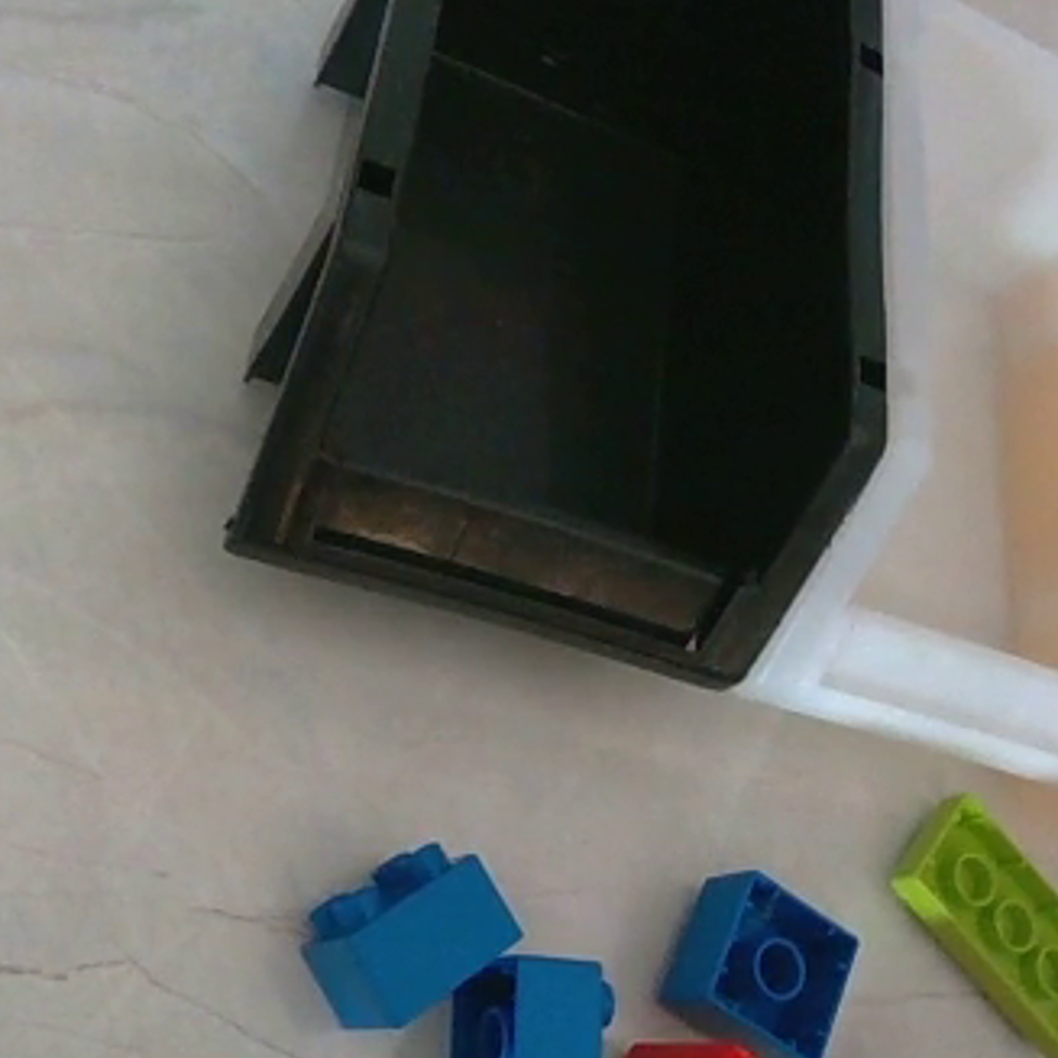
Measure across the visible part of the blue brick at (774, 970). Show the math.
True size: about 3.6 cm
Opposite edges: (683, 933), (838, 997)
Size in the image = sqrt((838 - 683)^2 + (997 - 933)^2) = 168 px
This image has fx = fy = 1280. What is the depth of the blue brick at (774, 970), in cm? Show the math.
Distance from the camera = focal length * true size / size in the image = 1280 * 3.6 / 168 = 27.4 cm
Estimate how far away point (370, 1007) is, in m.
0.238
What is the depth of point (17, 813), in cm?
24.6
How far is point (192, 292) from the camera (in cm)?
29.9
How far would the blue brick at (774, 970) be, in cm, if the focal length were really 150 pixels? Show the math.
Distance from the camera = focal length * true size / size in the image = 150 * 3.6 / 168 = 3.2 cm
